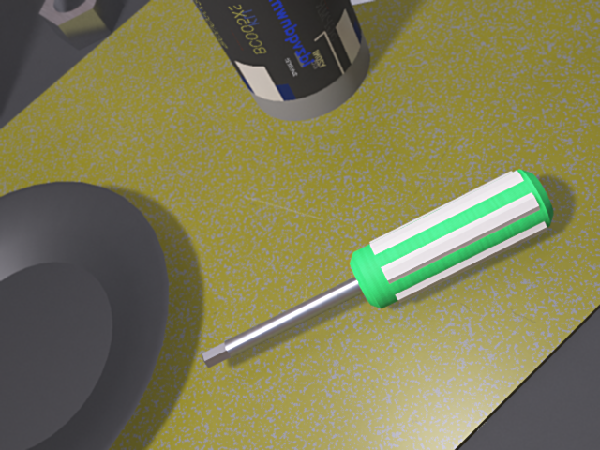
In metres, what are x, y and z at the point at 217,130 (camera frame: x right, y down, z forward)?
(-0.040, -0.045, 0.374)

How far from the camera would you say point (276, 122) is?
0.364 m

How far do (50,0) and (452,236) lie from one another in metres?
0.297

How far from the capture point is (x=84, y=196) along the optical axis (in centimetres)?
35.7

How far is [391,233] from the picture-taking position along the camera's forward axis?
11.12 inches

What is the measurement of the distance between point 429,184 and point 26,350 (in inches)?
7.43

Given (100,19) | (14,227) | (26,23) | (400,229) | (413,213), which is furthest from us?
(26,23)

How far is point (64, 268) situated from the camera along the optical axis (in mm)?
358

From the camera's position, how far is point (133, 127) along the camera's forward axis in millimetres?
396

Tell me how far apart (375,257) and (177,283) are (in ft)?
0.324

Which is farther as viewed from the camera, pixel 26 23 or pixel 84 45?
pixel 26 23

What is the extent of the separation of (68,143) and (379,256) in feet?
0.670

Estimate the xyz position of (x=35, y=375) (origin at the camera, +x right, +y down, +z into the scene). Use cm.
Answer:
(-11.3, 6.4, 33.2)

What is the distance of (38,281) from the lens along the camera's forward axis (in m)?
0.359

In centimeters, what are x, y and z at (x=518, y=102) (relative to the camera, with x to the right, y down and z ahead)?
(9.1, -5.1, 32.2)

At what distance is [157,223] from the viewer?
357 millimetres

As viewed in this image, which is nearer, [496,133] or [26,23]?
[496,133]

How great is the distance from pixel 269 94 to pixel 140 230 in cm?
8.3

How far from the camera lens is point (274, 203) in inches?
13.37

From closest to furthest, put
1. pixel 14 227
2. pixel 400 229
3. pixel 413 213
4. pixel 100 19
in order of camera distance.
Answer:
pixel 400 229
pixel 413 213
pixel 14 227
pixel 100 19

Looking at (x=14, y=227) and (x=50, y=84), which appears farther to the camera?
(x=50, y=84)

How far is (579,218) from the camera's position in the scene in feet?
0.939

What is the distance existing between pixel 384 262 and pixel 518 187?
54mm
